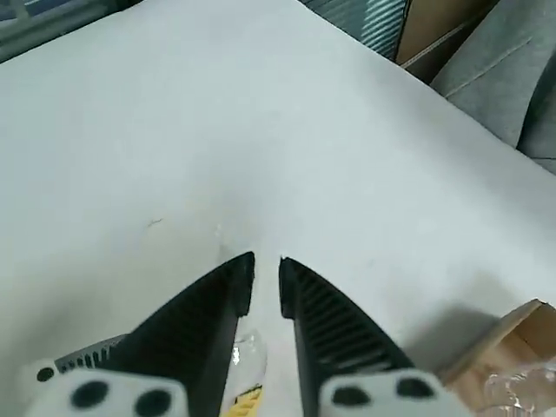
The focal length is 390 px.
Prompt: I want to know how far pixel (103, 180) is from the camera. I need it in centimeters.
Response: I'd estimate 39.4 centimeters.

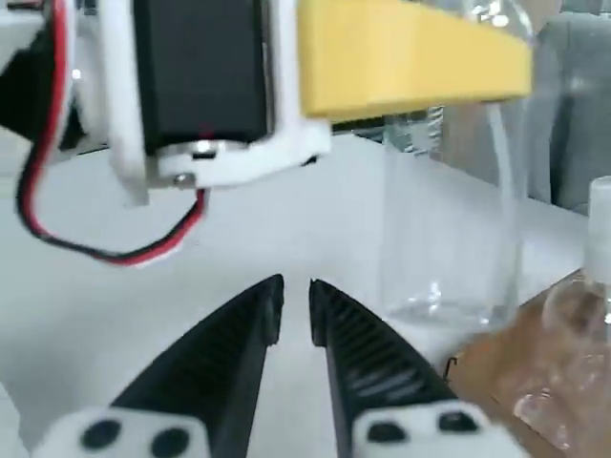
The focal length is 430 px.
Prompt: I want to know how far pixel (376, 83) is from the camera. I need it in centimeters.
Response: I'd estimate 9.0 centimeters.

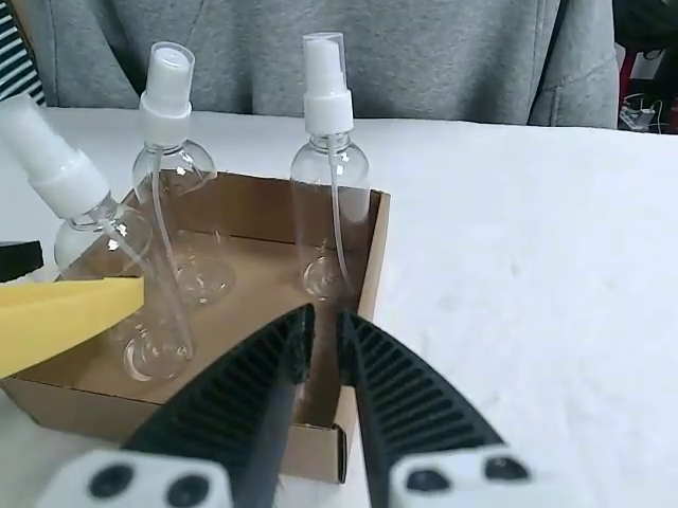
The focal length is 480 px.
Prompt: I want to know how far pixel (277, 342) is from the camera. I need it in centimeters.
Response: I'd estimate 12.0 centimeters.

